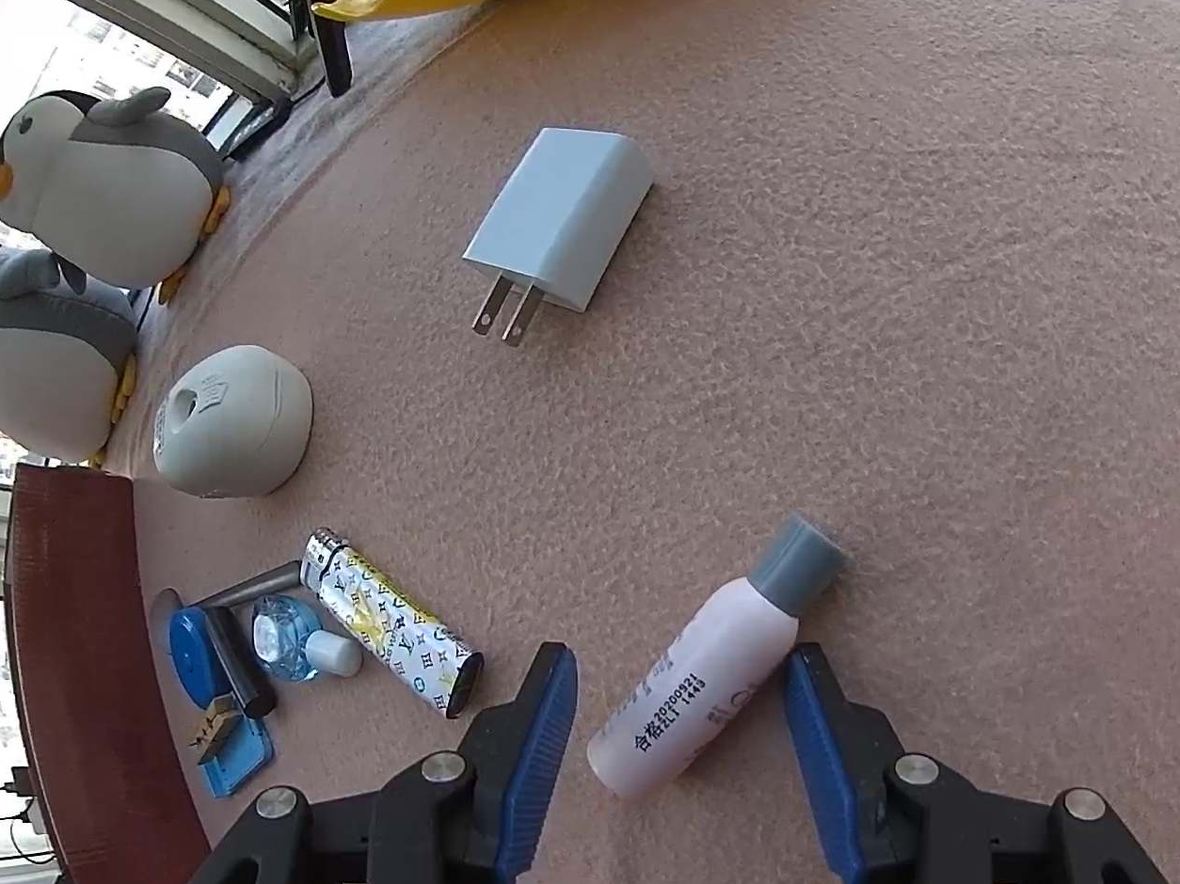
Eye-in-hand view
What does the bottle at [709, 684] measure across?
-> 1.9 cm
Estimate depth: the bottle at [709, 684].
Options: 20.7 cm | 10.8 cm
-> 10.8 cm
